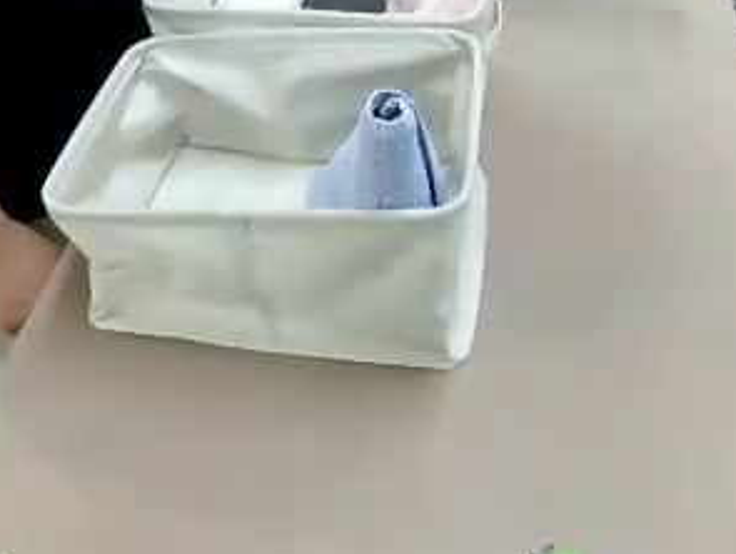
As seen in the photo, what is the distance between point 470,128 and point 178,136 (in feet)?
0.950

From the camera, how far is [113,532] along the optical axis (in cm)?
52.9

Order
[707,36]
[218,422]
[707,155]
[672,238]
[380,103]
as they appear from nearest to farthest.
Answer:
[380,103] → [218,422] → [672,238] → [707,155] → [707,36]

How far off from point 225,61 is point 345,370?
269 mm

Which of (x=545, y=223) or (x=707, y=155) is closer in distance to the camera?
(x=545, y=223)

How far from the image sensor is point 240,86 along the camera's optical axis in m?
0.709

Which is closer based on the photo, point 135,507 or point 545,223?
point 135,507

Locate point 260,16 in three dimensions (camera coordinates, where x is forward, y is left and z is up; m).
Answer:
(0.696, 0.081, 0.208)

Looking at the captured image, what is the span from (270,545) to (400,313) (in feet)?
0.555

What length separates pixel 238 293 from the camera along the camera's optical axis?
590 millimetres

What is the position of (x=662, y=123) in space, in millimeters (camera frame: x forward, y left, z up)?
(806, -275, 143)

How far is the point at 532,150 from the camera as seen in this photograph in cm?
77.6

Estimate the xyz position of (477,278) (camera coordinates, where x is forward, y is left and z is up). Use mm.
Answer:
(668, -82, 0)

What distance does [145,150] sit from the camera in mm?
736

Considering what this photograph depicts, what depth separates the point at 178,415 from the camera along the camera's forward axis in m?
0.591

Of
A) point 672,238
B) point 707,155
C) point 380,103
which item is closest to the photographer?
point 380,103

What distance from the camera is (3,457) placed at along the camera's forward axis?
56.5cm

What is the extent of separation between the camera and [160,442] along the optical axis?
576 mm

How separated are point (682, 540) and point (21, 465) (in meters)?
0.432

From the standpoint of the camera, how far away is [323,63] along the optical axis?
691 mm

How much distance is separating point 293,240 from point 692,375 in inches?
11.74

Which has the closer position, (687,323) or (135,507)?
(135,507)

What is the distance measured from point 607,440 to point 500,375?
0.284 ft
